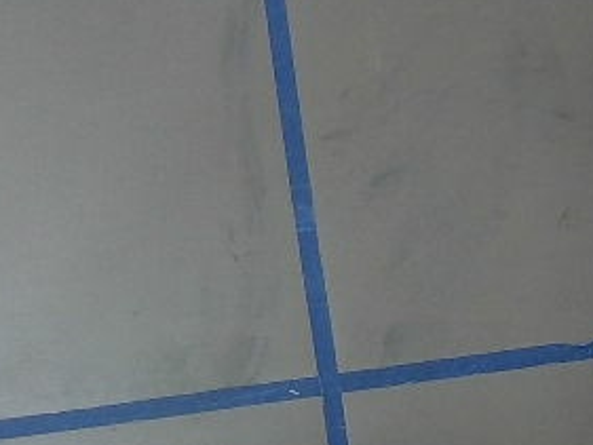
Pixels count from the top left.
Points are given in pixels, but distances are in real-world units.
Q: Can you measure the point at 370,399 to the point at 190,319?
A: ~9.6 cm
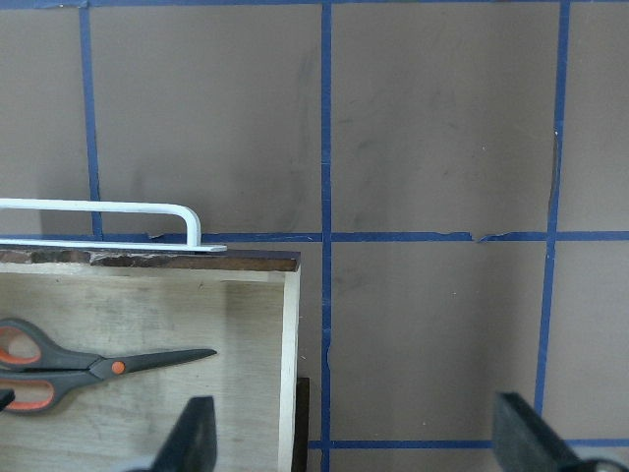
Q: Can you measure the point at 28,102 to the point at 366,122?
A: ~35.0 cm
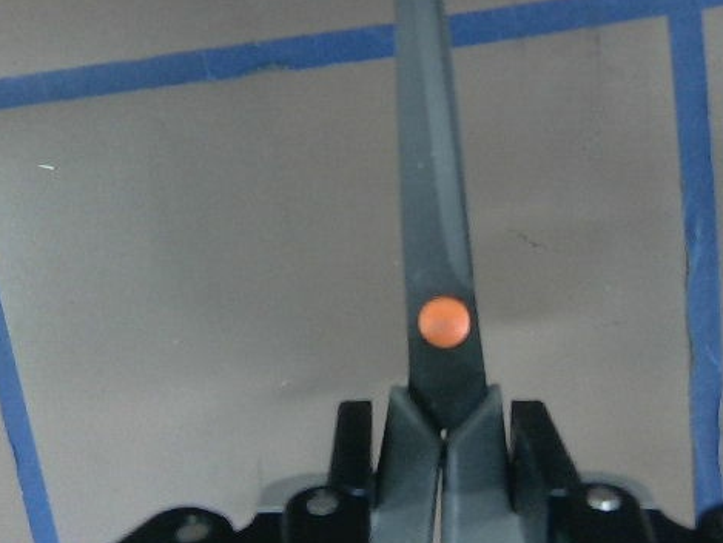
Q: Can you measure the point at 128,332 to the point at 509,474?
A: ~15.5 cm
